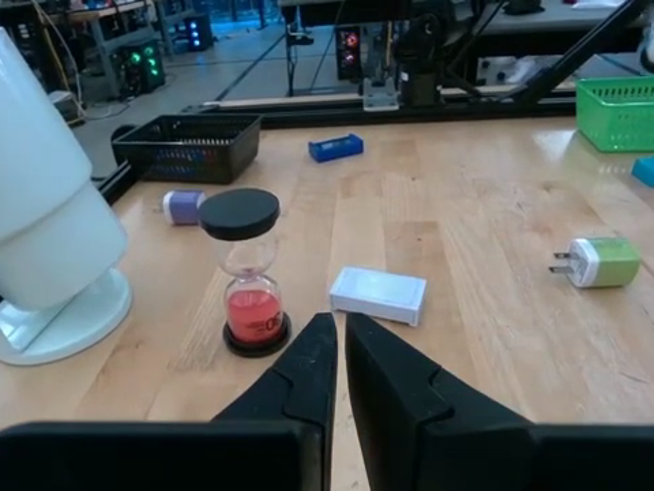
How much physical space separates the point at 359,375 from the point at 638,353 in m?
0.252

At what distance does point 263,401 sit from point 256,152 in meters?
0.518

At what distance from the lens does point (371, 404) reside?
8.2 cm

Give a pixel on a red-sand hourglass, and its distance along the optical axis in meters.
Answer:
[251,278], 0.269 meters

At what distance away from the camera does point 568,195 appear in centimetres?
43.5

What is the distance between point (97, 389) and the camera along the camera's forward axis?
0.856 ft

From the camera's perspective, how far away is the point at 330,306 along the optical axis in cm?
31.7

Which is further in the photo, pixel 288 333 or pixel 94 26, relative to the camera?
pixel 94 26

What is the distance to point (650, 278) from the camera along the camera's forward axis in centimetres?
32.5

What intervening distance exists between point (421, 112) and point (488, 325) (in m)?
0.414

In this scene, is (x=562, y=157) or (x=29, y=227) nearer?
(x=29, y=227)

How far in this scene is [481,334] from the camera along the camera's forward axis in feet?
0.943

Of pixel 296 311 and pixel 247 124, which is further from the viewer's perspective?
pixel 247 124

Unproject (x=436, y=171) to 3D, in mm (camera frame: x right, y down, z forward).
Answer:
(120, -82, 499)

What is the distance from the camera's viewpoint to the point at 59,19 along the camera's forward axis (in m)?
3.291

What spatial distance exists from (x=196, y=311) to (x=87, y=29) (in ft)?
13.589

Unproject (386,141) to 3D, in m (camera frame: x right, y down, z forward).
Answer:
(0.076, -0.136, 0.586)

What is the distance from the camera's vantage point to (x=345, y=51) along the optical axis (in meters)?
3.476
